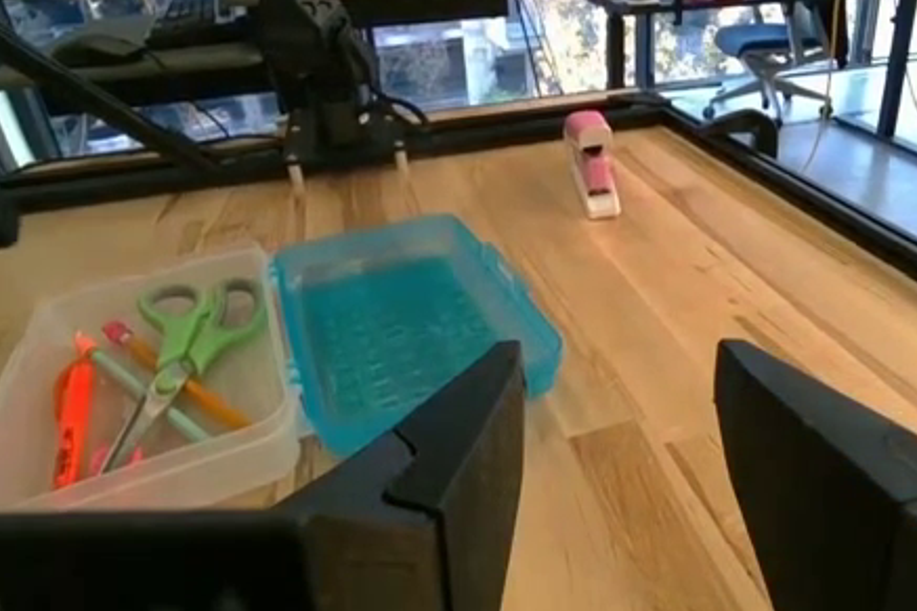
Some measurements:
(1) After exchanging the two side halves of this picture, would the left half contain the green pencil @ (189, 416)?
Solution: no
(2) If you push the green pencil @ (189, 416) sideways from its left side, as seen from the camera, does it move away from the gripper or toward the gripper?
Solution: toward the gripper
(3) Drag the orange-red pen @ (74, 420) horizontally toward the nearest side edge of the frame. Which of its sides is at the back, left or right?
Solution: right
